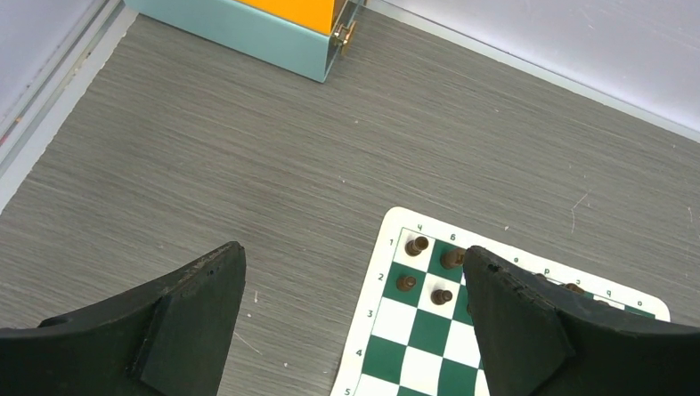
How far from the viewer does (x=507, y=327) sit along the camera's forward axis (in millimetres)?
102

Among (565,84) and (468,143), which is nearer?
(468,143)

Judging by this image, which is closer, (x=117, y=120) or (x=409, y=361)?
(x=409, y=361)

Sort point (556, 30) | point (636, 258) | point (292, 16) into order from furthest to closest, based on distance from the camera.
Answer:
point (556, 30)
point (636, 258)
point (292, 16)

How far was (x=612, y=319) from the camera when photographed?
0.072 m

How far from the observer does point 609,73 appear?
47.4 cm

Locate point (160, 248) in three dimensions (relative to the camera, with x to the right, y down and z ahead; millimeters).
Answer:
(-177, 48, 362)

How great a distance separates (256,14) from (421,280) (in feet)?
0.996

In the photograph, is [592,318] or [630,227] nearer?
[592,318]

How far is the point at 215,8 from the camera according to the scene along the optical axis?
14.96 inches

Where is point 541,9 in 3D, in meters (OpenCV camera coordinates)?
(0.219, -0.216, 0.436)

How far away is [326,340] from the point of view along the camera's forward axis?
356mm

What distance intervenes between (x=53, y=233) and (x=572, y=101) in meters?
0.585

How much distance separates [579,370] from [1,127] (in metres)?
0.551

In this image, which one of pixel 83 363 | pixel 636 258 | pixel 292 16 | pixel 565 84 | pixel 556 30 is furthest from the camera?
pixel 565 84

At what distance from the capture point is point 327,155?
16.24 inches

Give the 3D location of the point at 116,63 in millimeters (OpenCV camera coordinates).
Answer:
(-247, -142, 412)

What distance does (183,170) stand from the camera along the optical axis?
1.272 ft

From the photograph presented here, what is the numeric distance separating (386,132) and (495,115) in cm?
13.8

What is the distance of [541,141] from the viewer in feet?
1.488

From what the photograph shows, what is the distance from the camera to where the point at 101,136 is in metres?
0.387

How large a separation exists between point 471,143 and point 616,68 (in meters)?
0.215

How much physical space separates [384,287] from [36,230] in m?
0.326
